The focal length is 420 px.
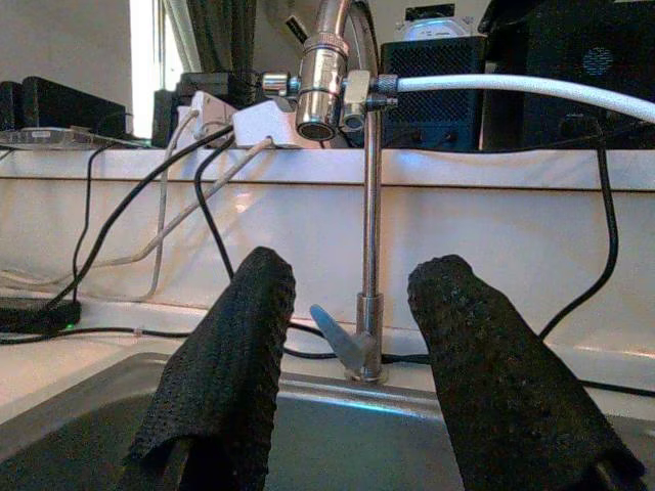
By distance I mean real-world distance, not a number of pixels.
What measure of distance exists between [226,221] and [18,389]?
26.1 cm

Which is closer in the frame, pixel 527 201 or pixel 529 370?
pixel 529 370

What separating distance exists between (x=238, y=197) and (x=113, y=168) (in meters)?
0.172

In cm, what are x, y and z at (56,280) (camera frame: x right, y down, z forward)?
(-36.5, 5.6, 55.3)

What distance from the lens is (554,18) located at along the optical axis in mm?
422

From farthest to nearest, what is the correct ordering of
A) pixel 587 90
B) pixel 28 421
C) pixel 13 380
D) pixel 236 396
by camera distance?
pixel 13 380
pixel 28 421
pixel 587 90
pixel 236 396

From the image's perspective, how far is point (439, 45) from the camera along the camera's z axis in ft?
1.688

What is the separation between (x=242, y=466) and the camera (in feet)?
0.201

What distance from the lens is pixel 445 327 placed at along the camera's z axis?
0.277 feet

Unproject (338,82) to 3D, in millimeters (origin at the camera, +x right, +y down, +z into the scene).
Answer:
(7, -82, 213)

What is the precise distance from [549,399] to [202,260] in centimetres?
48.8

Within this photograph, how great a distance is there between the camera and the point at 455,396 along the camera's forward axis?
0.254 feet

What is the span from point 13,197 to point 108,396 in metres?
0.369

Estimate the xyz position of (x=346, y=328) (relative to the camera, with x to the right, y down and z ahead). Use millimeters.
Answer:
(23, 99, 453)

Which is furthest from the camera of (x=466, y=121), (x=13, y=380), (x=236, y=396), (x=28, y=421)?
(x=466, y=121)

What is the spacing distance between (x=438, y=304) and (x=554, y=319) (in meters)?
0.353

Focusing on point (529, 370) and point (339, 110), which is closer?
point (529, 370)

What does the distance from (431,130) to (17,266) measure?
1.992 feet

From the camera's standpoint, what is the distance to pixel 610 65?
411 millimetres

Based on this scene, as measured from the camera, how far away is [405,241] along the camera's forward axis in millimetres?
444

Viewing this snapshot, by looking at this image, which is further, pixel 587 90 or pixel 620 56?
pixel 620 56

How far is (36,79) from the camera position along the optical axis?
0.593 m

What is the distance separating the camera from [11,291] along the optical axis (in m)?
0.578
